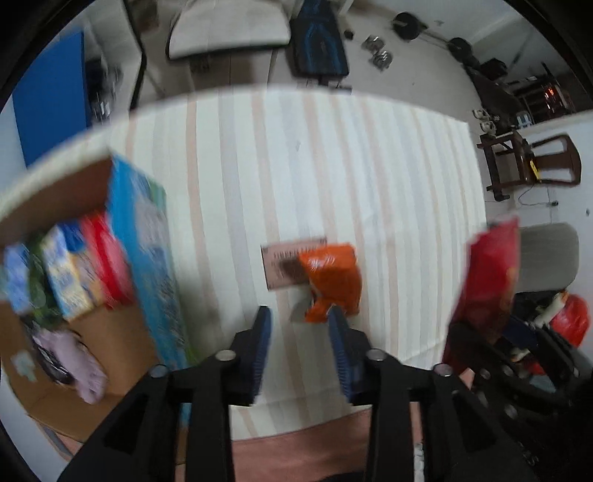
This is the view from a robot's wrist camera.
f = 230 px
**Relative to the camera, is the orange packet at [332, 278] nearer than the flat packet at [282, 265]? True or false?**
true

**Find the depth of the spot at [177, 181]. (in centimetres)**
20.0 cm

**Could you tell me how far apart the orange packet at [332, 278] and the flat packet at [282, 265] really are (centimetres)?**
6.1 cm

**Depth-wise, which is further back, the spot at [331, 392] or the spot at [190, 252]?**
the spot at [331, 392]

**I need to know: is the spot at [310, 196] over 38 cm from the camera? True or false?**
false

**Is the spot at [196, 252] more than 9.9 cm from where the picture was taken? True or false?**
true

